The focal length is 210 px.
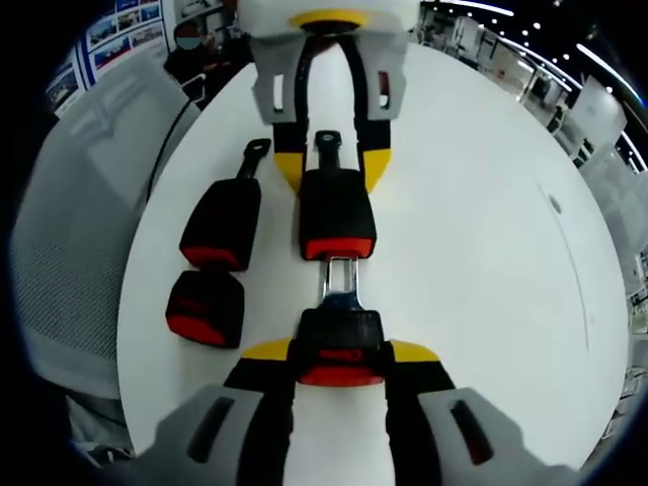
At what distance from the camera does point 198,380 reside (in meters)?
0.108

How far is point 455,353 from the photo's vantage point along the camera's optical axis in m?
0.123

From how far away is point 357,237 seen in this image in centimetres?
13.0

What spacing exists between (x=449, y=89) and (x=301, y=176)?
527mm

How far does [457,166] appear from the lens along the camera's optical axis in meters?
0.213

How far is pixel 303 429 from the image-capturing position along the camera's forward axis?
0.099 meters

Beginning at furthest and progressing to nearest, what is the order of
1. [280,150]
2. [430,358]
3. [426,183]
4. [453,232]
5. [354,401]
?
[426,183] → [453,232] → [280,150] → [354,401] → [430,358]

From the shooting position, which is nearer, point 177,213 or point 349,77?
point 177,213

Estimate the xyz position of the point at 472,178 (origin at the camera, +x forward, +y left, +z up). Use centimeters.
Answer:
(20.5, -16.8, 8.3)

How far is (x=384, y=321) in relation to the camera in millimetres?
135

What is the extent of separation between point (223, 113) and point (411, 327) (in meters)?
0.373

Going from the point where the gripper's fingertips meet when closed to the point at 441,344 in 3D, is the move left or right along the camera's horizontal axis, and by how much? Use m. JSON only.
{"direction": "right", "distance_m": 0.075}

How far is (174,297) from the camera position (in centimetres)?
10.5

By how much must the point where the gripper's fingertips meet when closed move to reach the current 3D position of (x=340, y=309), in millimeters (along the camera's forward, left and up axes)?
(4, -2, 24)

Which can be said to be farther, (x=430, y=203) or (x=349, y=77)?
(x=349, y=77)

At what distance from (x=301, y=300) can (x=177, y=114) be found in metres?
0.346

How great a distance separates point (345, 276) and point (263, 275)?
58mm

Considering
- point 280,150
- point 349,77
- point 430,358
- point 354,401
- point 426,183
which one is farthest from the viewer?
point 349,77

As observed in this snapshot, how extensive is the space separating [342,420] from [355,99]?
20.8 cm

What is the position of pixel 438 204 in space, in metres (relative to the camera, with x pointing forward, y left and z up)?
(0.183, -0.102, 0.042)

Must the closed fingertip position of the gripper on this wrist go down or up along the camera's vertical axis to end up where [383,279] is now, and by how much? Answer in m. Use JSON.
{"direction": "up", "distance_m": 0.040}

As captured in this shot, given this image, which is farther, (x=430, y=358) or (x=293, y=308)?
(x=293, y=308)

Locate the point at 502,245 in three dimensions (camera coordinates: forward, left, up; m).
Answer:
(0.166, -0.173, 0.003)

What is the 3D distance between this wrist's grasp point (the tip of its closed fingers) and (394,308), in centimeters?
4.6

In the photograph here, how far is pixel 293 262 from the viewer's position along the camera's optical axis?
0.152 metres

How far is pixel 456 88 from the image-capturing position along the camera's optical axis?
39.0 centimetres

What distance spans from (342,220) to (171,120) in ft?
1.072
